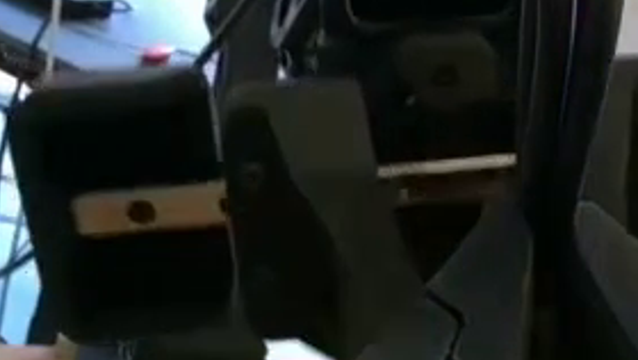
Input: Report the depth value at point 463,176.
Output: Point 463,176 sits about 17.3 cm away.
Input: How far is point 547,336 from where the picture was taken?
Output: 9.3 cm or so.
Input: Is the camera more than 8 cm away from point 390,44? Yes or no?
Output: Yes.
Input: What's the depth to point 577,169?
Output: Somewhere near 9.1 cm.
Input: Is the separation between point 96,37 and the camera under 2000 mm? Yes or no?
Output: Yes.
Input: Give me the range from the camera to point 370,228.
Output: Somewhere near 13.4 cm.
